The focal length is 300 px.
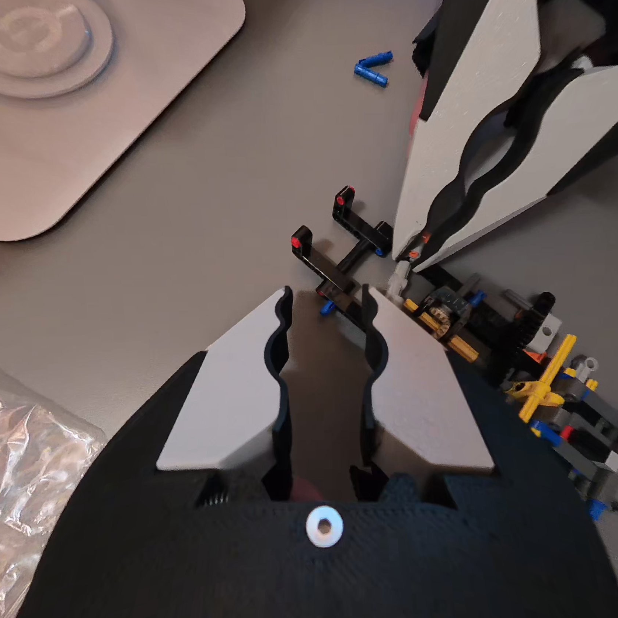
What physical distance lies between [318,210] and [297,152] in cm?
4.2

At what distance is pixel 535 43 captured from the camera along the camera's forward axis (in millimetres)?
99

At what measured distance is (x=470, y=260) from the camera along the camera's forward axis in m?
0.18

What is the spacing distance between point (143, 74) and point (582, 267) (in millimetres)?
301

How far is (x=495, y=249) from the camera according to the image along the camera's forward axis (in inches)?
7.07

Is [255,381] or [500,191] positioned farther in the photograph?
[500,191]

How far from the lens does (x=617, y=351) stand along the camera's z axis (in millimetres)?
165

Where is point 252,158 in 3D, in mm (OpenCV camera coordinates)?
(-34, -93, 189)

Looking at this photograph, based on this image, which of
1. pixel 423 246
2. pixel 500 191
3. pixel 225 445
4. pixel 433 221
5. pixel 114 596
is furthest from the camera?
pixel 433 221

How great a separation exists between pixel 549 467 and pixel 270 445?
60mm

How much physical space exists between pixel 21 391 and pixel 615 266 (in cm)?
34.3

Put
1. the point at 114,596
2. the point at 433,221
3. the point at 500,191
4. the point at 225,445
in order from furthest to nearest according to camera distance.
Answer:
the point at 433,221, the point at 500,191, the point at 225,445, the point at 114,596

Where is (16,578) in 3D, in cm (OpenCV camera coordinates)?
(-12.4, 11.5, 12.9)

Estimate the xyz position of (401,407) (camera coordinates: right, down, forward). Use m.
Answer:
(0.023, 0.025, 0.072)

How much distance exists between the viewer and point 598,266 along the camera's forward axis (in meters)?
0.18

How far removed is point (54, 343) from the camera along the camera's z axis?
15.7 cm

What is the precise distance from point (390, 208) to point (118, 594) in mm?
192

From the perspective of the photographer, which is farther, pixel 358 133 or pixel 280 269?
pixel 358 133

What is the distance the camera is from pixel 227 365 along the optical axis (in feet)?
0.29

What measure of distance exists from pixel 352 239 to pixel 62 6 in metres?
0.23

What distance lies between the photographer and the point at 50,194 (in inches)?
6.87

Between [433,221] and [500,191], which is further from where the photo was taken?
[433,221]

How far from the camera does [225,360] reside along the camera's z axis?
0.297ft
